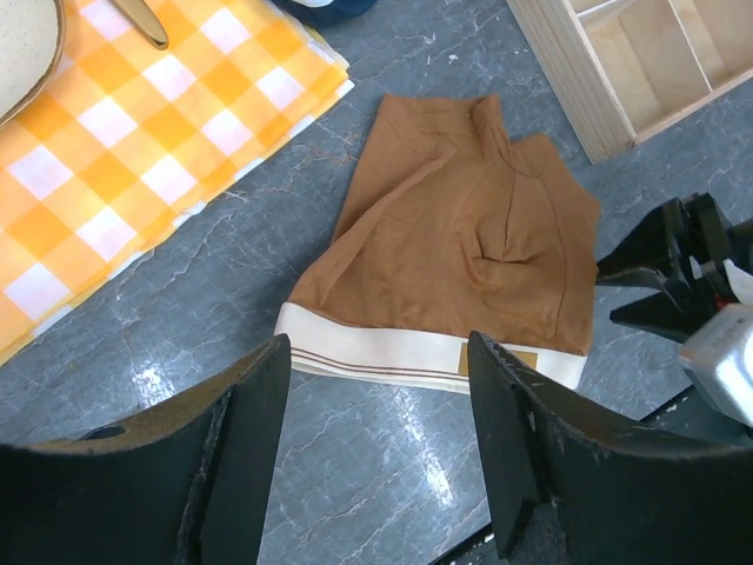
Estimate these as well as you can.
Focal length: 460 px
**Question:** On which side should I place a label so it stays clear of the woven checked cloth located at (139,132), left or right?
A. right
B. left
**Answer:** A.

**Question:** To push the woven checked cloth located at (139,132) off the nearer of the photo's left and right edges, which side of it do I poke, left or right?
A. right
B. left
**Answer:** A.

